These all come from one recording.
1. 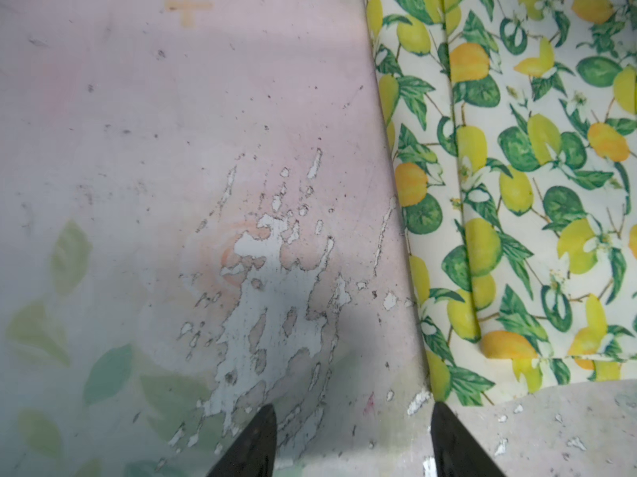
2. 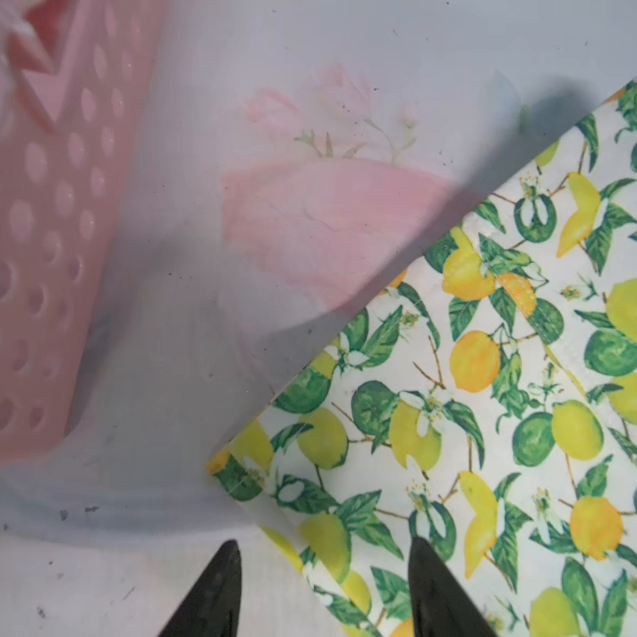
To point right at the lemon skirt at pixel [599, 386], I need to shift 121 millimetres to the right and 3 millimetres up.
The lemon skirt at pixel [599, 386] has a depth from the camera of 154 millimetres.
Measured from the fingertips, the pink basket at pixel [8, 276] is 100 millimetres away.
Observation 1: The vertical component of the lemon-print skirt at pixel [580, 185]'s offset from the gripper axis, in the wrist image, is 57 millimetres up.
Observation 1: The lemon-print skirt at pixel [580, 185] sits 140 millimetres from the camera.
